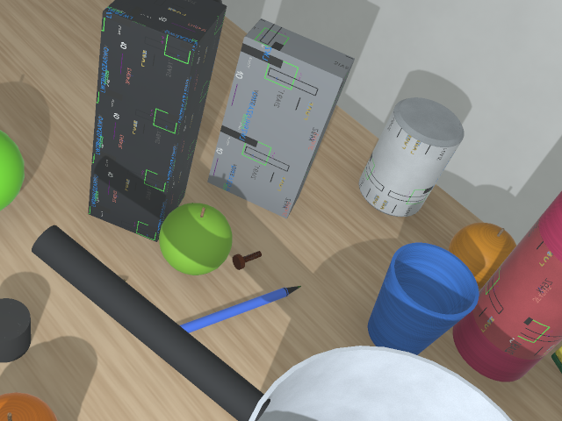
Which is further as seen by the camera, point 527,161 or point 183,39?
point 527,161

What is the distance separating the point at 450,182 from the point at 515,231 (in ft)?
0.33

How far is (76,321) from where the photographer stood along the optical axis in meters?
0.52

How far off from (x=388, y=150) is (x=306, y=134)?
0.11 metres

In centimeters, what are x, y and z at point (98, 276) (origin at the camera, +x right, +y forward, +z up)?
(-11.0, 38.8, -4.0)

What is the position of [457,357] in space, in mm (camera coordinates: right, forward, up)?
(161, 596, -134)

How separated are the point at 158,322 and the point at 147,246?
209mm

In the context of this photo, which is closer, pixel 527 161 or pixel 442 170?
pixel 442 170

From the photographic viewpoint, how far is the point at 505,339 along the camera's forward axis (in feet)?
1.82

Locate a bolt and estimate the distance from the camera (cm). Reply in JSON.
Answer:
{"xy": [241, 260], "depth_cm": 58.9}

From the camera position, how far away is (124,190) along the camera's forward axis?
1.837ft

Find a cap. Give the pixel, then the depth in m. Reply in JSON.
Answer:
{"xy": [3, 330], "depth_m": 0.462}

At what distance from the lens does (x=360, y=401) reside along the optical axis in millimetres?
481

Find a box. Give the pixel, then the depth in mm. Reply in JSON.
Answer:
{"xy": [149, 107], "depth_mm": 491}

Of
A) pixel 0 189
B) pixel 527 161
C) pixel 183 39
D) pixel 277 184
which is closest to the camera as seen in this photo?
pixel 183 39

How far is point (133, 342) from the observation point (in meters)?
0.52

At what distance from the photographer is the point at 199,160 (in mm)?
685

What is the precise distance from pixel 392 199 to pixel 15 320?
0.39 meters

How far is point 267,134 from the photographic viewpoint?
0.60 m

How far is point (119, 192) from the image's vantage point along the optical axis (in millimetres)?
563

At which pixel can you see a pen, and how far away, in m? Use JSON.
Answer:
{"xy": [237, 309], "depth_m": 0.557}
